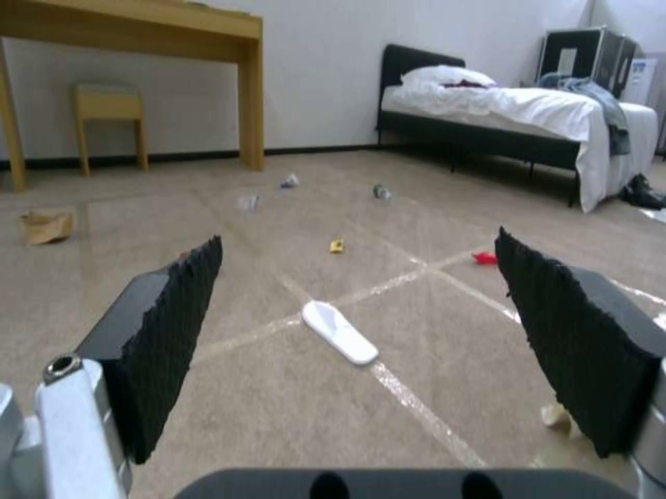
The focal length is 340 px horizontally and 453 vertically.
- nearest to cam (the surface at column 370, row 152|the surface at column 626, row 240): surface at column 626, row 240
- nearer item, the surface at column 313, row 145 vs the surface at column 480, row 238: surface at column 480, row 238
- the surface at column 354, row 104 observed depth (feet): 11.4
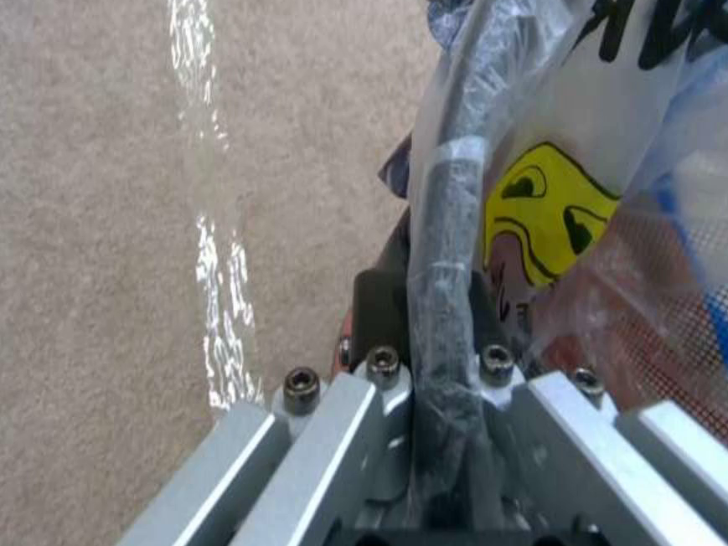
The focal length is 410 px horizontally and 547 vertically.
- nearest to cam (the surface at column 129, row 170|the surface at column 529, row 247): surface at column 529, row 247
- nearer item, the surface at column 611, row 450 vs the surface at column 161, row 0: surface at column 611, row 450
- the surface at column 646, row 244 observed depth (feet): 0.7
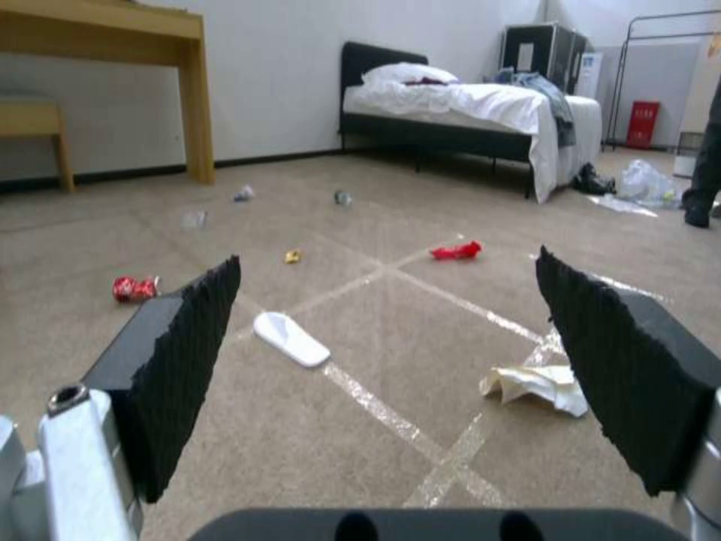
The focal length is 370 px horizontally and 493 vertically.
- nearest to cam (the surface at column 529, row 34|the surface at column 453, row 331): surface at column 453, row 331
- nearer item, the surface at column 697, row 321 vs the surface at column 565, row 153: surface at column 697, row 321
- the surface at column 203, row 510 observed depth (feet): 2.0
